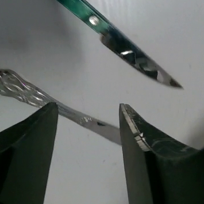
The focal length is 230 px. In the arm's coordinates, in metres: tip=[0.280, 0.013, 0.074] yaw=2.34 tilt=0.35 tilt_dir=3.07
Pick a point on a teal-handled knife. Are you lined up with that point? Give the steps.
Teal-handled knife: pixel (89, 17)
Going straight down, the gripper lands at: (71, 59)
Offset right in the image ≈ 0.016 m
Offset up in the image ≈ 0.037 m
Image right, in the arm's axes = (cos(yaw), sin(yaw)) = (cos(2.34), sin(2.34)) = (-0.696, 0.718)
Image up, in the arm's axes = (-sin(yaw), cos(yaw)) = (-0.718, -0.696)
Move = offset right × image right + offset up × image up = 0.016 × (-0.696, 0.718) + 0.037 × (-0.718, -0.696) = (-0.038, -0.014) m
Goal = tip + move = (0.280, 0.013) + (-0.038, -0.014) = (0.242, -0.001) m
Length of the move = √((-0.038)² + (-0.014)²) = 0.040 m
Lined up (within 0.02 m)? 0.040 ≥ 0.02, so no
